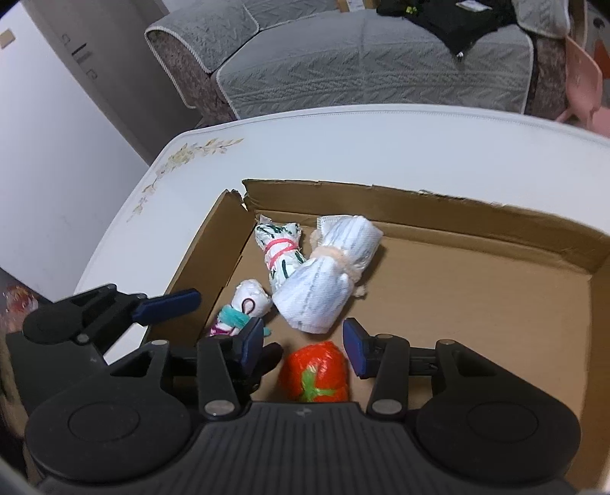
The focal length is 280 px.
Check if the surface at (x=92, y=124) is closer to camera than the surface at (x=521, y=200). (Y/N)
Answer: N
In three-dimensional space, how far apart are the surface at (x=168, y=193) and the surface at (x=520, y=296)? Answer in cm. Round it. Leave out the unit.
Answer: 38
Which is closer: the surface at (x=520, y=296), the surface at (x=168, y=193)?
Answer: surface at (x=520, y=296)
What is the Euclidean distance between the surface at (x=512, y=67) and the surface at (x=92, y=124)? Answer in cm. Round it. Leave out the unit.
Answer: 133
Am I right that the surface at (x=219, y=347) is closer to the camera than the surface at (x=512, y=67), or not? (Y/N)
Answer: Y
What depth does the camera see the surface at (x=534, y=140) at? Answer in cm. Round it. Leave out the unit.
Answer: 19
